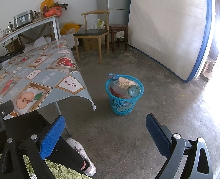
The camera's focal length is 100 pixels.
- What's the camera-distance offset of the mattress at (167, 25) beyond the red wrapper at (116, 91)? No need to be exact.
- Depth difference is 31 cm.
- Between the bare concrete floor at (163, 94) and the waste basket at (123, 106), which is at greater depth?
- The bare concrete floor is further.
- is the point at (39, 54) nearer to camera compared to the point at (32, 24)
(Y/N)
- Y
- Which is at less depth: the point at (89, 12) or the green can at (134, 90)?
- The green can at (134, 90) is closest.
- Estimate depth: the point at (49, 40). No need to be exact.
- Estimated at 132 cm.
